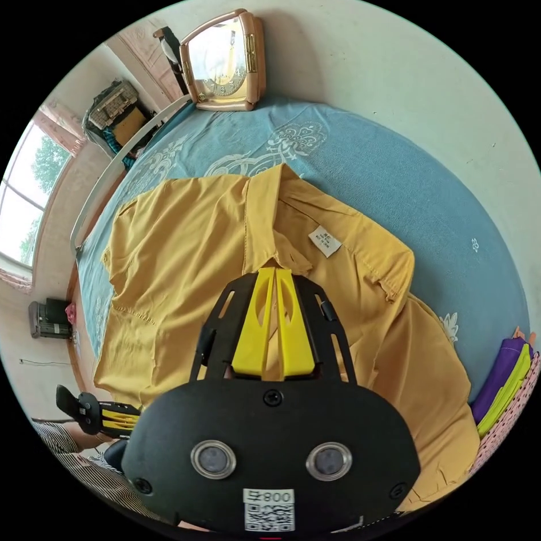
Does the camera see the spot at (153,271) at a greater distance than the spot at (306,257)? (Y/N)
Y

If I'm looking through this camera, how far away is the spot at (189,190) (cm)? Just the number.
27.4

Does the camera see the spot at (148,302) at a greater distance than the spot at (394,258)? (Y/N)
Y

Measure the straight-line distance from the spot at (344,237) to the spot at (153,271). (Unit: cm) Just the number.
32.3

How distant is the spot at (301,242) from the spot at (148,302) (cm)? Just the number.
28.5

Where along the depth axis is the spot at (344,237), counting from the camera (cm)? Just the number.
19.4

